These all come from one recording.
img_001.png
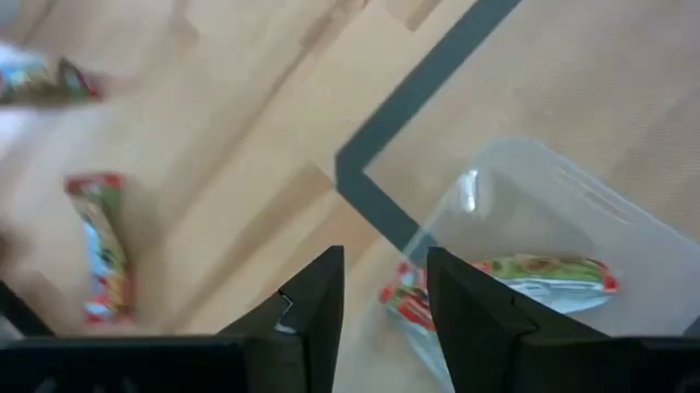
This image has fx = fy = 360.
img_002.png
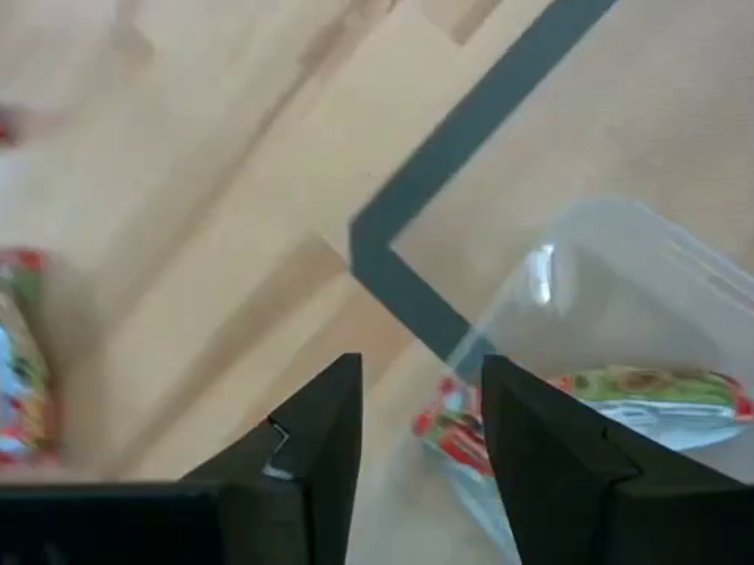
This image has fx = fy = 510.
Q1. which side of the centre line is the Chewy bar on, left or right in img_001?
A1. Left

